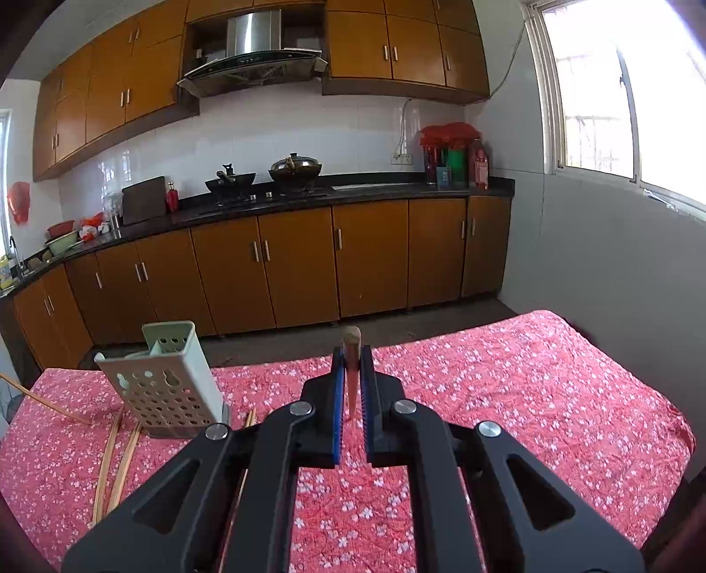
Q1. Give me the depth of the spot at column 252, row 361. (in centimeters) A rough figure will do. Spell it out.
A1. one hundred forty centimetres

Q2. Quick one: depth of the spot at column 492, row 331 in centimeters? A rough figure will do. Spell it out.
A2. forty-eight centimetres

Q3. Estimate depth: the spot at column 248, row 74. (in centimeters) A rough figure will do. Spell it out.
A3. one hundred twenty-one centimetres

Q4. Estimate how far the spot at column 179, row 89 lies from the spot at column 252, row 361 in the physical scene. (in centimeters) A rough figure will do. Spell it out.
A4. one hundred seventy-three centimetres

